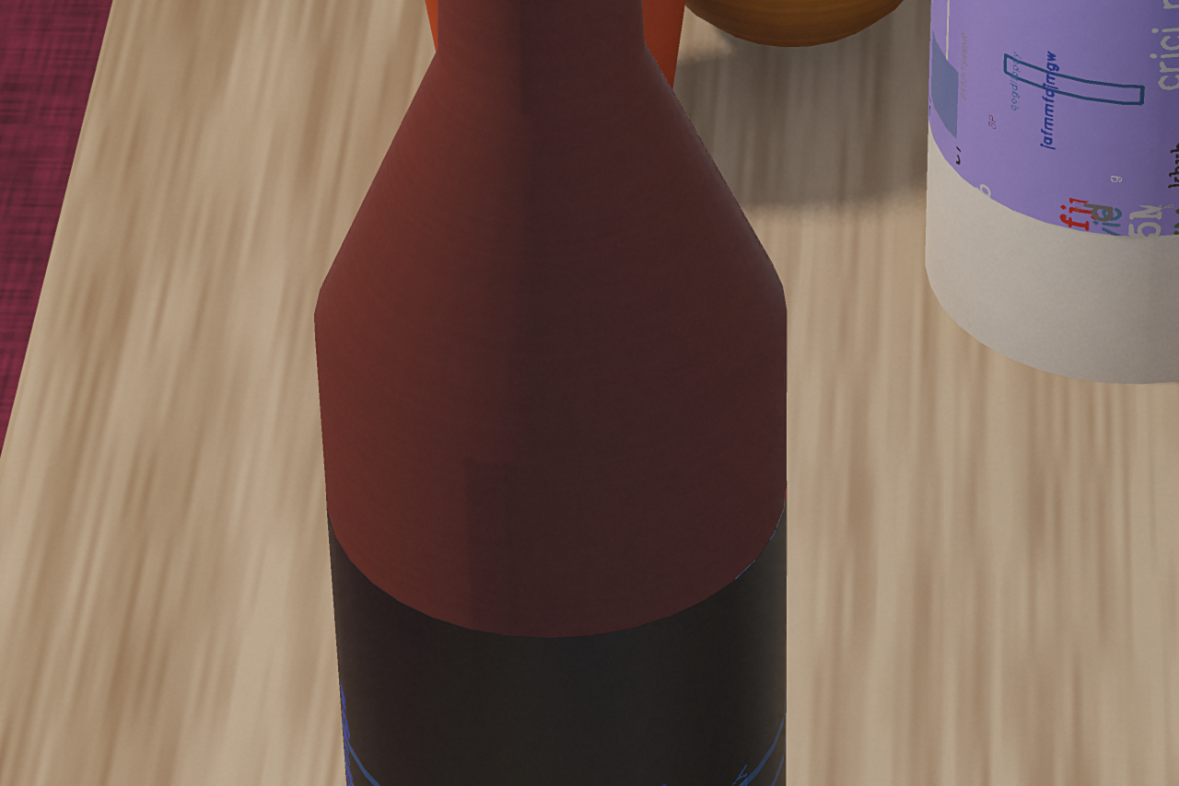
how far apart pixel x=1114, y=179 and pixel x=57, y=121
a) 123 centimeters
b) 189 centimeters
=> a) 123 centimeters
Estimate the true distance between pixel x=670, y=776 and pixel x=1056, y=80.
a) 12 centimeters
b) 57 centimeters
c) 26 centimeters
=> c) 26 centimeters
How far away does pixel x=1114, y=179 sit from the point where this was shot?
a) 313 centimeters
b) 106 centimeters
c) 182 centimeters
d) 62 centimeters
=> b) 106 centimeters
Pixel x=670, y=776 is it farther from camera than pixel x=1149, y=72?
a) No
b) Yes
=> a) No
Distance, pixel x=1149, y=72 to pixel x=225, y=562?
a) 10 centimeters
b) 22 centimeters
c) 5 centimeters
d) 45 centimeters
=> b) 22 centimeters
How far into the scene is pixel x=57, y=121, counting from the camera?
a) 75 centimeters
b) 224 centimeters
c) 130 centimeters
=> b) 224 centimeters
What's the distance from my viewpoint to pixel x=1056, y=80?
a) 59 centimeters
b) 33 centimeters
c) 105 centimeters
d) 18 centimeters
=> c) 105 centimeters
